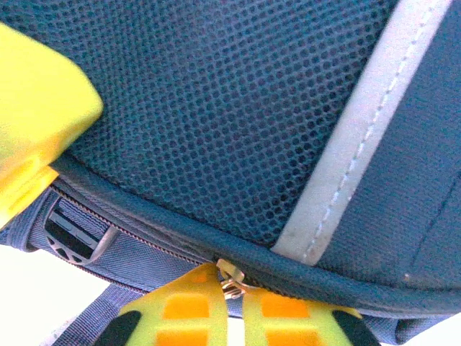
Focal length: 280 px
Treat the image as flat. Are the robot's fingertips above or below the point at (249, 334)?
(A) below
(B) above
B
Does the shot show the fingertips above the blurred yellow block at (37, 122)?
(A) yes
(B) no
B
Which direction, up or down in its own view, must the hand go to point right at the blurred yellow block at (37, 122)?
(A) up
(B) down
A
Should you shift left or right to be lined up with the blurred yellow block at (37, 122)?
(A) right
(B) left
B
